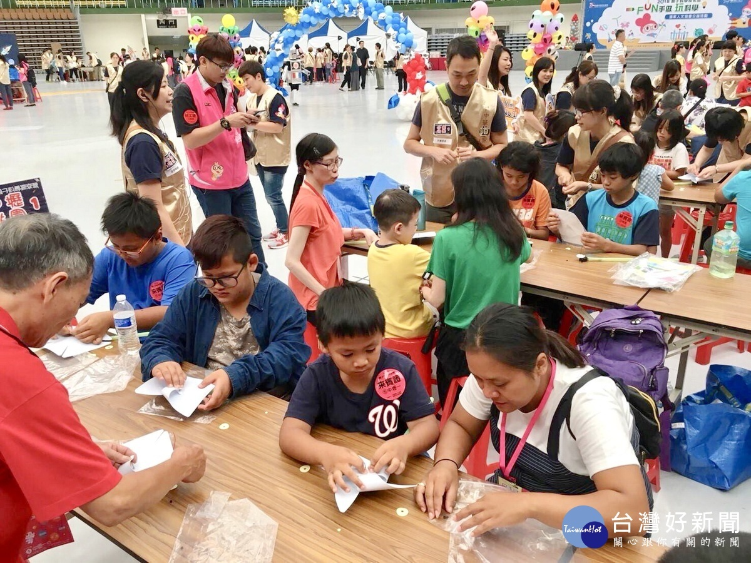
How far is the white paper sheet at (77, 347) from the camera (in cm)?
189.2
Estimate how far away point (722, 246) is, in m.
2.373
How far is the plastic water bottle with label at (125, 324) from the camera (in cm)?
185.8
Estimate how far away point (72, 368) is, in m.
1.794
